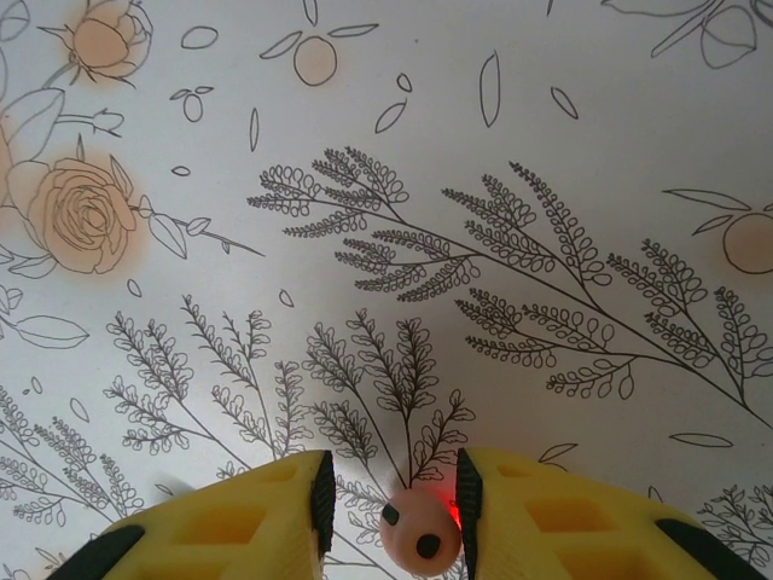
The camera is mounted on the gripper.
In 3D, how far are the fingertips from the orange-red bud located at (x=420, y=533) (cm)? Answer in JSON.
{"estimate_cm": 1.4}
